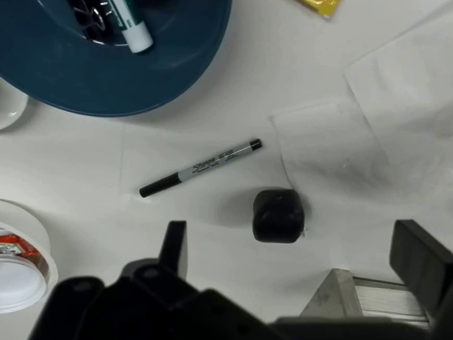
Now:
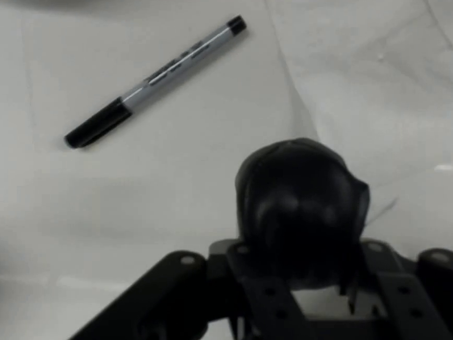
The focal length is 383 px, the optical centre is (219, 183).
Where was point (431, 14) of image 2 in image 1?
[380, 148]
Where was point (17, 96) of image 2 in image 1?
[112, 166]
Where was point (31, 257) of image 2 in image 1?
[106, 247]
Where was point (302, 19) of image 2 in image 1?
[297, 144]
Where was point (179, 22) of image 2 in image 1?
[220, 139]
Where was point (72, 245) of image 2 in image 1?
[133, 243]
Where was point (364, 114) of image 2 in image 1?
[331, 194]
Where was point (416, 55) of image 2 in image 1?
[368, 167]
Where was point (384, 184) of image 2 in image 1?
[340, 230]
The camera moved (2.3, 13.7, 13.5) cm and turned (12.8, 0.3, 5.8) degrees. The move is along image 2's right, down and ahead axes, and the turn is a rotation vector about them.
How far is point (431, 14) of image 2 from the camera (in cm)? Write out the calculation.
Same point in image 1: (380, 148)
Lens distortion: small
Without the rotation = (380, 148) rotated by (-12.8, -0.3, -5.8) degrees = (378, 218)
Shift in y = 218 − 14 = 204 px
Pixels from centre = 218 − 183 = 35 px
Depth = (focal length × move down − pixels from centre × move ahead) ÷ shift = (383 × 13.7 − 35 × 13.5) ÷ 204 = (5247.1 − 472.5) ÷ 204 = 4774.6 ÷ 204 = 23.4 cm
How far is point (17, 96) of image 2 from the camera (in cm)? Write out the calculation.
Same point in image 1: (112, 166)
Lens distortion: small
Without the rotation = (112, 166) rotated by (-12.8, -0.3, -5.8) degrees = (111, 264)
Shift in y = 264 − 96 = 168 px
Pixels from centre = 264 − 183 = 81 px
Depth = (focal length × move down − pixels from centre × move ahead) ÷ shift = (383 × 13.7 − 81 × 13.5) ÷ 168 = (5247.1 − 1093.5) ÷ 168 = 4153.6 ÷ 168 = 24.7 cm
